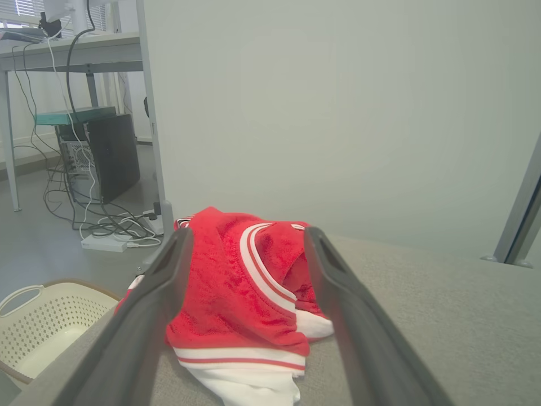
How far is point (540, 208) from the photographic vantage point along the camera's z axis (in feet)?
2.02

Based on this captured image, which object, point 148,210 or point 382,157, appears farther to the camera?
point 148,210

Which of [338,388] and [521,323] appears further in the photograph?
[521,323]

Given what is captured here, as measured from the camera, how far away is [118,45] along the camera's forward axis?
84.9 cm

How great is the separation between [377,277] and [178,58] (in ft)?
2.42

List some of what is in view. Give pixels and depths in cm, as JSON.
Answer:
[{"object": "garment", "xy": [236, 292], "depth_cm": 22.6}]

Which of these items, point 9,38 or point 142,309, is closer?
point 142,309

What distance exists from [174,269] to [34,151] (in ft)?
9.50

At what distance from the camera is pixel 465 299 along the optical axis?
12.73 inches

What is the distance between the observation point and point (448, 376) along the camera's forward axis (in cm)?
22.9

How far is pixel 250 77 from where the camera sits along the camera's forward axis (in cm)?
71.1

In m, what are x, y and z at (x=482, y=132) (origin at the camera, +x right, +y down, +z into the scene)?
(0.446, -0.148, 0.601)

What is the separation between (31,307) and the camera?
61.2cm

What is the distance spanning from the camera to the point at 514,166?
0.60 meters

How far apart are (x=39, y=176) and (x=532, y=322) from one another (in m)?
2.73

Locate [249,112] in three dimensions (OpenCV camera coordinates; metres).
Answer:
(-0.056, -0.240, 0.742)

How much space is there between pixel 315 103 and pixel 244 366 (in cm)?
61.5

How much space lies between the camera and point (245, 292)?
234 millimetres
